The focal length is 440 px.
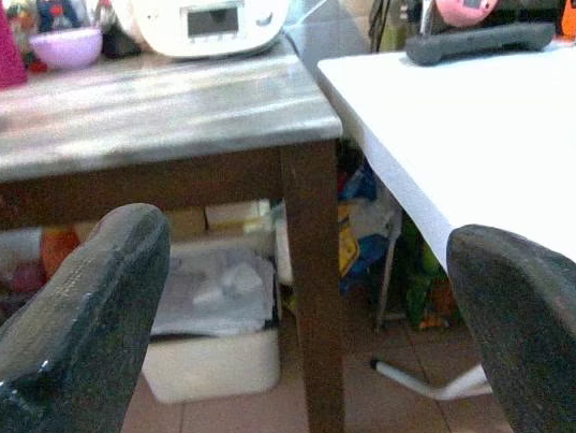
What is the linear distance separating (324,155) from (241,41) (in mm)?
382

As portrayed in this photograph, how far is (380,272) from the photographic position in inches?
40.29

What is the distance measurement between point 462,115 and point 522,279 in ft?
1.284

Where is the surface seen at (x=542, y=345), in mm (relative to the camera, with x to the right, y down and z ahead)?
(40, 20, 69)

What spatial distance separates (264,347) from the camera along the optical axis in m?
0.889

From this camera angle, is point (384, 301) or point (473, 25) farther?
point (384, 301)

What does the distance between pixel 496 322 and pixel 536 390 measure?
0.014m

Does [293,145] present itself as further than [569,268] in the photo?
Yes

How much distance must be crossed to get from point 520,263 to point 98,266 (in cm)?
7.2

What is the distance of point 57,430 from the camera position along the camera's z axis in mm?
57

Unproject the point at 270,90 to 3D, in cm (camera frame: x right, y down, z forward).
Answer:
(-2.2, -15.9, 54.2)

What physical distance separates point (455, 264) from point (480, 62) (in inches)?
22.86

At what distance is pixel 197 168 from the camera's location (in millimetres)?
426

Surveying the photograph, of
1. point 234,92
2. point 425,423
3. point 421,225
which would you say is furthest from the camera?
point 425,423

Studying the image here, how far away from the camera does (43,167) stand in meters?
0.406

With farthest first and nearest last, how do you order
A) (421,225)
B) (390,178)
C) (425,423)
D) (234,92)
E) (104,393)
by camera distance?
(425,423) → (234,92) → (390,178) → (421,225) → (104,393)

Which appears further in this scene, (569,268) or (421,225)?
(421,225)

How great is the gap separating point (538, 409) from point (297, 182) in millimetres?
393

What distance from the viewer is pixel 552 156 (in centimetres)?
33.5

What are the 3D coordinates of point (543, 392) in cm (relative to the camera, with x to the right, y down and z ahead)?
(4.0, 2.8, 6.9)

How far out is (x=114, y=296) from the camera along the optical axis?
0.068 metres

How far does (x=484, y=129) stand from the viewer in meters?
0.392

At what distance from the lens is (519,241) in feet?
0.273
